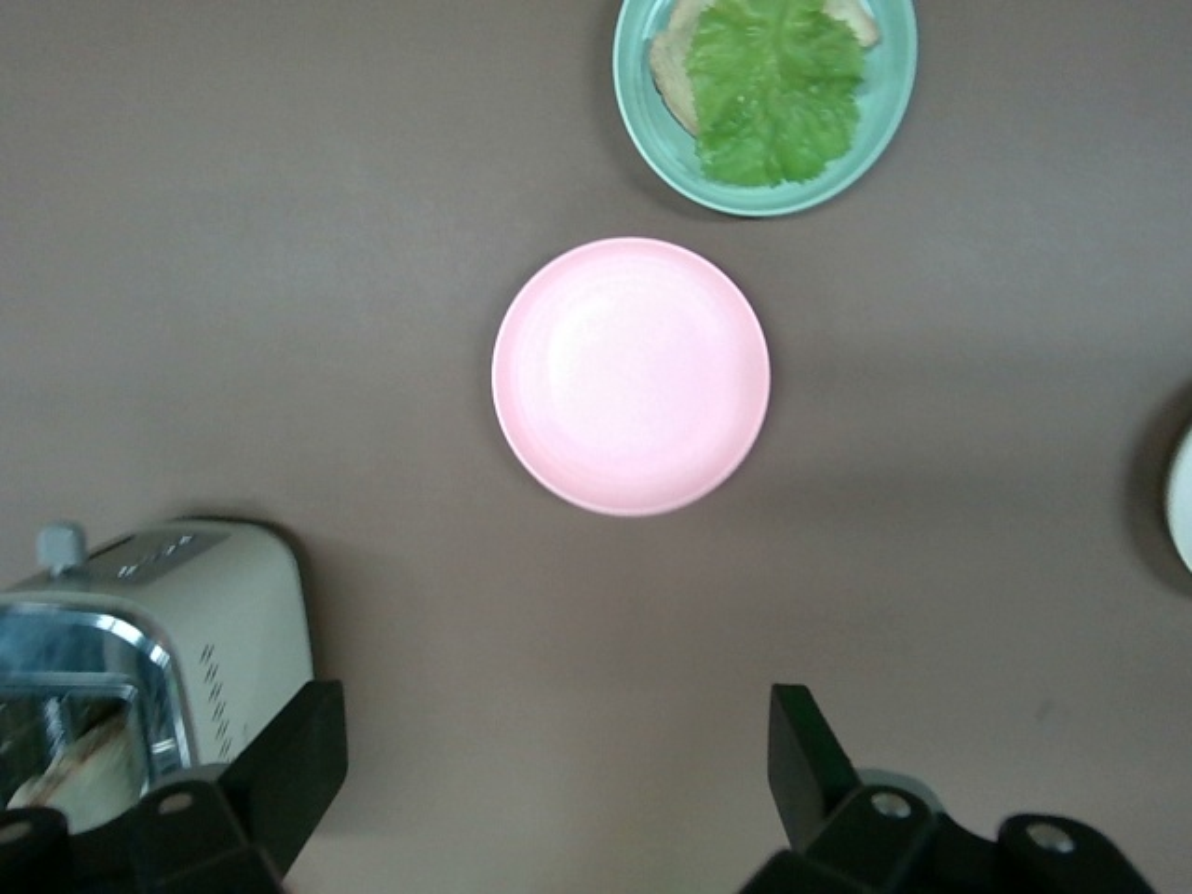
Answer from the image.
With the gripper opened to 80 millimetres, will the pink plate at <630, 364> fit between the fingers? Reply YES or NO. NO.
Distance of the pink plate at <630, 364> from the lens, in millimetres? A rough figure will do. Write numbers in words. Five hundred thirty-seven millimetres.
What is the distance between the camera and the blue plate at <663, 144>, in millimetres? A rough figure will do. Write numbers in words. Four hundred ninety-nine millimetres.
